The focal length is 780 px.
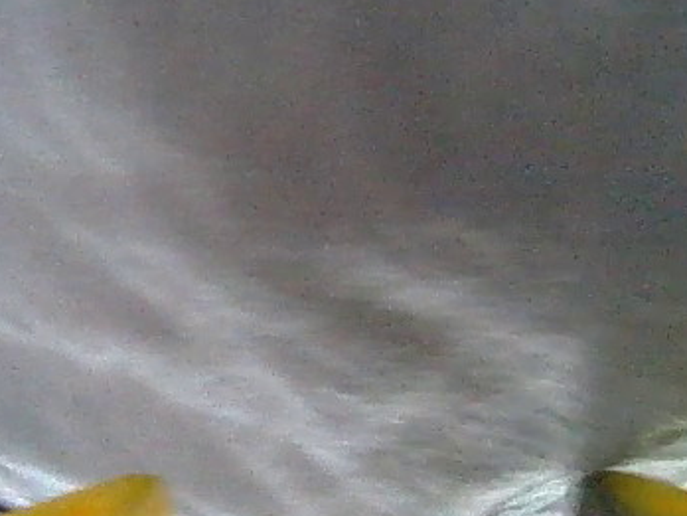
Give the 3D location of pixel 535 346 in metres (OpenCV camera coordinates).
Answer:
(0.020, 0.009, 0.081)

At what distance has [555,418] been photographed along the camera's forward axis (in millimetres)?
88

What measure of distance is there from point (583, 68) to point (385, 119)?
1.8 cm

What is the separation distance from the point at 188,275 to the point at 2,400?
7.8cm

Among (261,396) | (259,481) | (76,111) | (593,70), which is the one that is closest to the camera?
(593,70)

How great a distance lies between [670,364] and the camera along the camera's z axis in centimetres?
7.5

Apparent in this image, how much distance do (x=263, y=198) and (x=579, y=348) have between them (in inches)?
1.40

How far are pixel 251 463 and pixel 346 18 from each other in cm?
8.6

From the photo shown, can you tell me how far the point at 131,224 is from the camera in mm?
94

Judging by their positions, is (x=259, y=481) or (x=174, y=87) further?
(x=259, y=481)

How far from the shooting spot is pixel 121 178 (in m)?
0.09

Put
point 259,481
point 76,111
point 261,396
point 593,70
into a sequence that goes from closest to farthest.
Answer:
point 593,70 < point 76,111 < point 261,396 < point 259,481

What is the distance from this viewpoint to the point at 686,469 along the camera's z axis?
8.7 cm

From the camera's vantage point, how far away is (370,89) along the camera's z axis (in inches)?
2.54

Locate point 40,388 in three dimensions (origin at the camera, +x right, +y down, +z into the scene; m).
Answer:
(-0.055, 0.023, 0.142)

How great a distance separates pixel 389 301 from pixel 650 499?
0.111 ft

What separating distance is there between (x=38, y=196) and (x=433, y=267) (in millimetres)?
53

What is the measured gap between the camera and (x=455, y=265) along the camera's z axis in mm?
77

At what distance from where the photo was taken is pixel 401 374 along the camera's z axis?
0.09 m

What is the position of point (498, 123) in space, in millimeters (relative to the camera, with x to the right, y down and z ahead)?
(13, -11, 62)

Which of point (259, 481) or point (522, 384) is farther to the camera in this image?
point (259, 481)

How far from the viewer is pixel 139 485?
0.09 metres

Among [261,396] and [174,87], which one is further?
[261,396]
